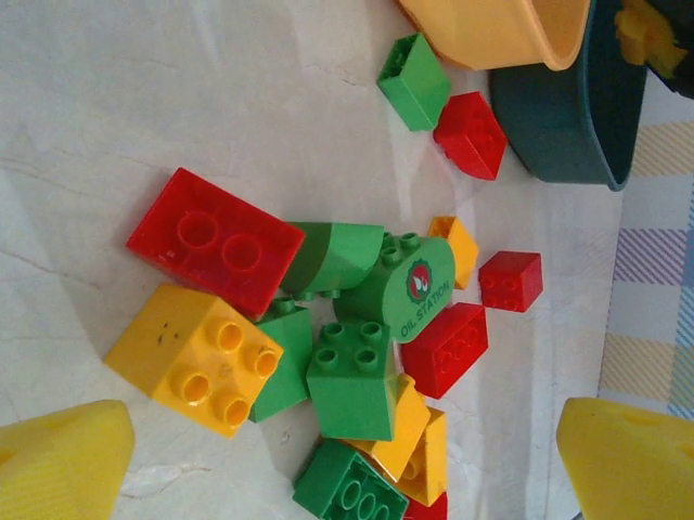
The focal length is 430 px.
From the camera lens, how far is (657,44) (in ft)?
1.007

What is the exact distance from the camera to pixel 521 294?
0.975 feet

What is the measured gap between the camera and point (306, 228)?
6.70 inches

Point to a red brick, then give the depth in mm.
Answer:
(214, 239), 138 mm

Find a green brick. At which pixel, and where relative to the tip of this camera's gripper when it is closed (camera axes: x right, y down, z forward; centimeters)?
(351, 379), offset (0.3, 1.0, 7.1)

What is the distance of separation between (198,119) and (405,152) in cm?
12.4

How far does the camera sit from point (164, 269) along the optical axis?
0.447 feet

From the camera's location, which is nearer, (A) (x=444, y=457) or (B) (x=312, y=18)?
(B) (x=312, y=18)

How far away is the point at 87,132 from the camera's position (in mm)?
127

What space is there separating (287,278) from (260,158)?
1.98 inches

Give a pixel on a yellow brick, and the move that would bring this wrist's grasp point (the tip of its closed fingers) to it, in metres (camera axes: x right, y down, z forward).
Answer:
[195, 356], offset (-0.040, -0.009, 0.023)

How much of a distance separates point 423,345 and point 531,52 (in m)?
0.162

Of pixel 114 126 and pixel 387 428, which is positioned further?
pixel 387 428

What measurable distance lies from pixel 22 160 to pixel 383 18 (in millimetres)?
179

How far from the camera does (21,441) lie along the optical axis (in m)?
0.071

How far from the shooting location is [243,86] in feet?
0.536

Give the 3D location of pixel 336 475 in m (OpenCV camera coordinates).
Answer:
(-0.002, 0.095, 0.188)

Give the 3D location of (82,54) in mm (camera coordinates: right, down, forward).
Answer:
(-76, -61, 124)

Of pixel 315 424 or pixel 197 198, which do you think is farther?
pixel 315 424

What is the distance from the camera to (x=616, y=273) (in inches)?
27.07
